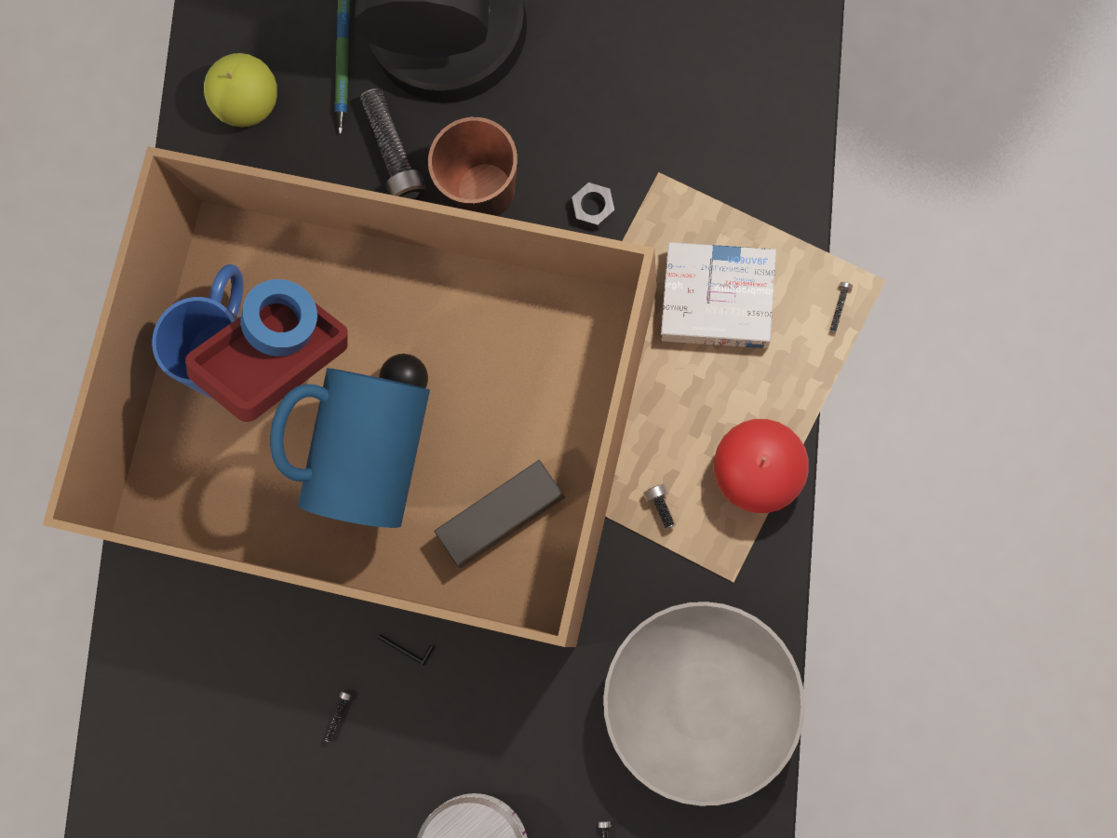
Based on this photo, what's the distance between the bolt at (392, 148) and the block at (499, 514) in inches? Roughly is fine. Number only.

13

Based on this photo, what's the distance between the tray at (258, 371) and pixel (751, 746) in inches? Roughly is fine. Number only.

19

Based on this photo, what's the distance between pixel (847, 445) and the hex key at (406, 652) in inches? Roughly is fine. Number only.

31

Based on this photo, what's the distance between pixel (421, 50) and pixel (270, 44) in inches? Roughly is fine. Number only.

7

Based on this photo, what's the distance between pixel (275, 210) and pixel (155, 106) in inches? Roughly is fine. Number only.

32

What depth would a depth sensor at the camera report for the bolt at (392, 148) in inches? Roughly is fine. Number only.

48

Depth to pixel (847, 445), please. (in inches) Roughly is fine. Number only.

70

